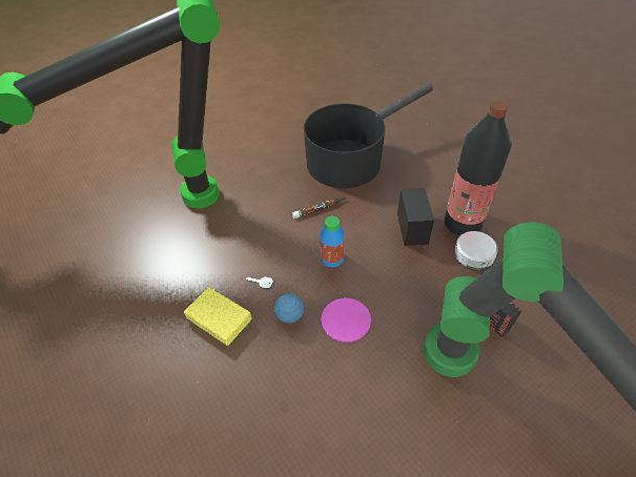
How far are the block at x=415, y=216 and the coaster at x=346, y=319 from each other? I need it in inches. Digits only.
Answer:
10.5
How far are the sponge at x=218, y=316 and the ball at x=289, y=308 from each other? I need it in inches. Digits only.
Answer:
5.6
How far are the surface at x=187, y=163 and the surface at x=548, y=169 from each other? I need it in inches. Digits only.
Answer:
35.1
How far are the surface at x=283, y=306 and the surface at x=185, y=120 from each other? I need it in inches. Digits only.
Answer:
17.3
